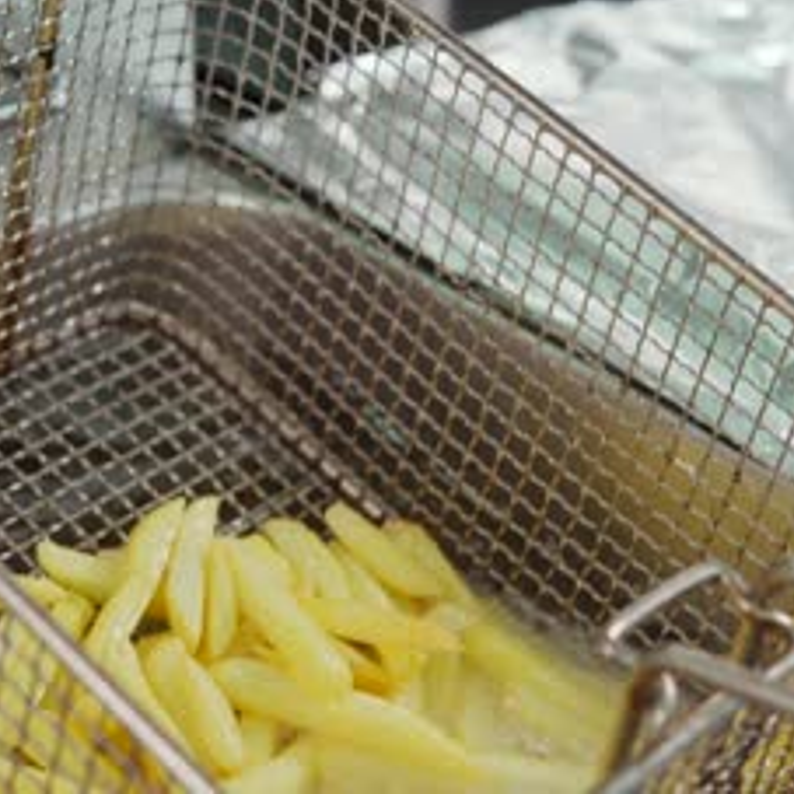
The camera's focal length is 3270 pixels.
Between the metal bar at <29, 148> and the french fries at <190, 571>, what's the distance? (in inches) 6.2 in
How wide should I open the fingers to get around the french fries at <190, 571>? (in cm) 1.1 cm
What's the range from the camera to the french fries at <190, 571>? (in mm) 996 mm
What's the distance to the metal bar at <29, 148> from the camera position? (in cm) 105.9 cm
